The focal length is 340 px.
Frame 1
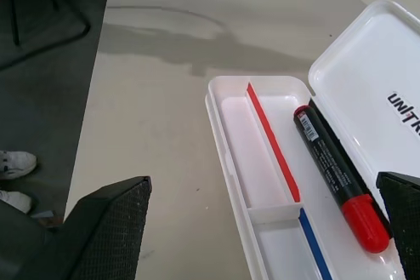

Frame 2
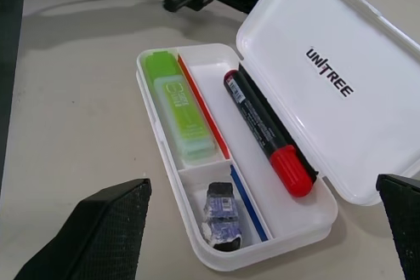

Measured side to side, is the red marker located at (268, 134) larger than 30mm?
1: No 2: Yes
1: No
